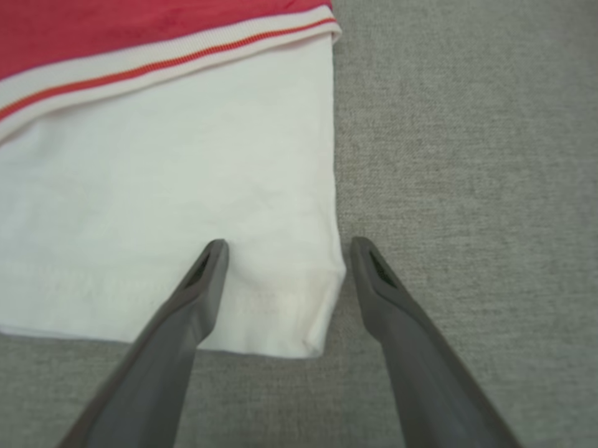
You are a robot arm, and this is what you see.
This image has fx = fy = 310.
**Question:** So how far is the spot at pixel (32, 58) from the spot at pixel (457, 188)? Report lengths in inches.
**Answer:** Straight line: 6.0 inches.

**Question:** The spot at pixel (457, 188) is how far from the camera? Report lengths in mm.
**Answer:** 112 millimetres, roughly.

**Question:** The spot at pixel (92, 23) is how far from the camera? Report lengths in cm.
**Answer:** 10.2 centimetres from the camera.

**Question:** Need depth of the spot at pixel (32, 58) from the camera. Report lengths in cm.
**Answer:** It's about 9.3 centimetres away.

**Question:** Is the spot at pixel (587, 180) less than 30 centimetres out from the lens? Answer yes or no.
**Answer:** yes

